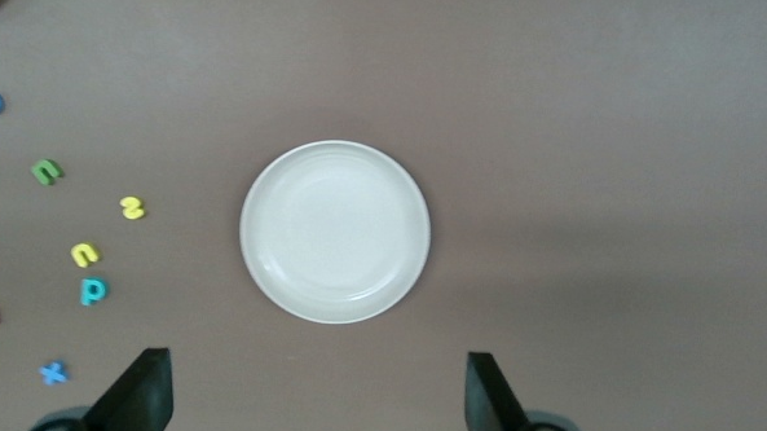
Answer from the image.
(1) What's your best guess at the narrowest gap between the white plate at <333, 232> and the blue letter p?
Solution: ~6.6 inches
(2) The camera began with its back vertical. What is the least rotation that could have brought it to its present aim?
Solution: ~79°
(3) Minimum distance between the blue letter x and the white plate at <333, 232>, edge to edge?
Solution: ~10.1 inches
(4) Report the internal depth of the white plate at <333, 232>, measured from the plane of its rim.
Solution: ~0.6 inches
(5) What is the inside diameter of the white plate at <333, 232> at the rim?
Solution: ~7.2 inches
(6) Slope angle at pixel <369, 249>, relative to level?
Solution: ~2°
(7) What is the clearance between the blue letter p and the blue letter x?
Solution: ~3.2 inches
